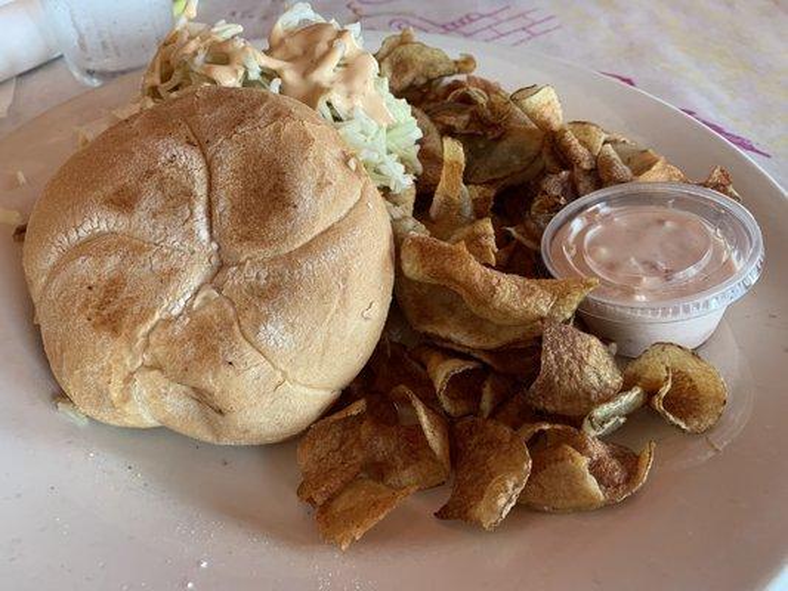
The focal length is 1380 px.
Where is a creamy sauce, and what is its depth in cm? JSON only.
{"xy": [643, 253], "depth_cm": 45.2}
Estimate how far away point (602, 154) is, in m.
0.492
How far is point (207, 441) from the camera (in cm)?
42.3
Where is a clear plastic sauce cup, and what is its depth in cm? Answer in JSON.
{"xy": [657, 260], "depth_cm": 44.9}
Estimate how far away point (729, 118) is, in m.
0.597
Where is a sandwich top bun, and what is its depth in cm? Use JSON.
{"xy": [210, 268], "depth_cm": 40.7}
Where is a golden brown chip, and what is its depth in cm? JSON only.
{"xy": [491, 284], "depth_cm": 41.9}
